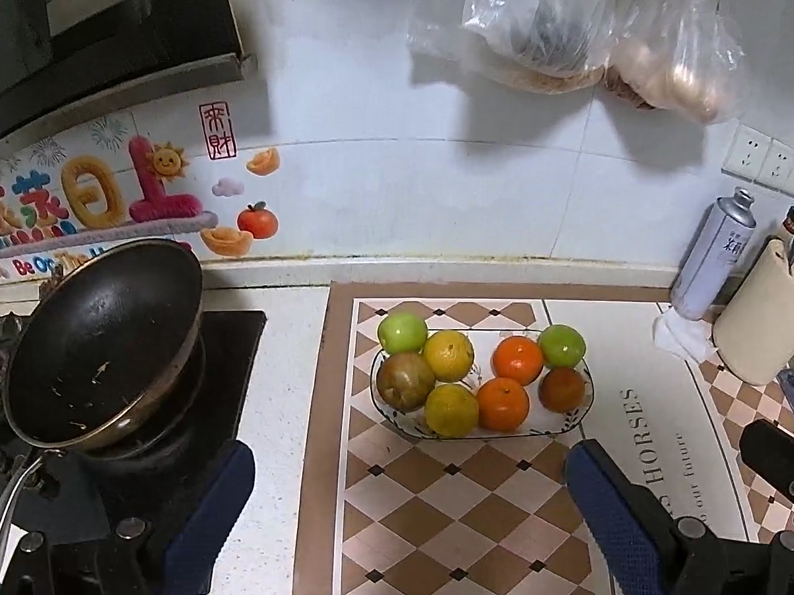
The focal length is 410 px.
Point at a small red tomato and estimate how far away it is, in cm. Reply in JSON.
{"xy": [257, 219], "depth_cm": 55.2}
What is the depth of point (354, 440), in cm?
45.8
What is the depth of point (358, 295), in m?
0.619
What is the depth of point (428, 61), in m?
0.392
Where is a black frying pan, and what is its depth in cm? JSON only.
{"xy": [102, 347], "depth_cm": 44.9}
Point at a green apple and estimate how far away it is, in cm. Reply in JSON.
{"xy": [561, 344], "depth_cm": 47.8}
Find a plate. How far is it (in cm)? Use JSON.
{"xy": [542, 421], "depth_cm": 46.4}
